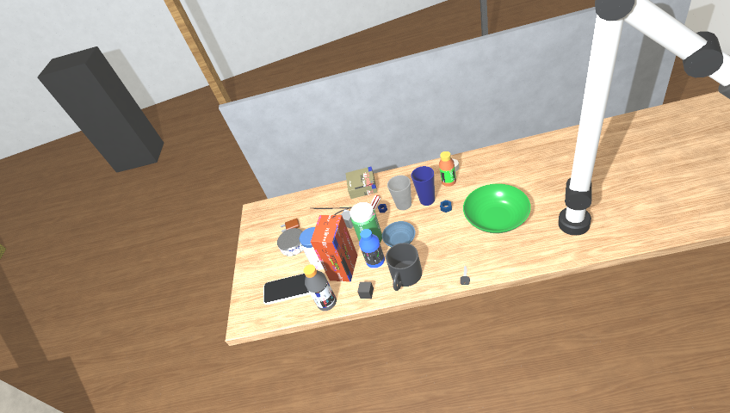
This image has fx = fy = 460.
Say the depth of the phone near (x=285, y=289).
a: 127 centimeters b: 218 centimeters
a
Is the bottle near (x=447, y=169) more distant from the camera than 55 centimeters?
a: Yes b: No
a
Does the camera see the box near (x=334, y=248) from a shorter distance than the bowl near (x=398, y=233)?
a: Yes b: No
a
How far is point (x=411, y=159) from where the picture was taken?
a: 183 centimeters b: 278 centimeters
a
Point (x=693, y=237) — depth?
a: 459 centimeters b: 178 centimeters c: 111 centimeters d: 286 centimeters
c
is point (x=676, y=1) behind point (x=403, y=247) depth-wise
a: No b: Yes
b
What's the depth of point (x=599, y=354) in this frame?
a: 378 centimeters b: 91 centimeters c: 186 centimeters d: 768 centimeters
c
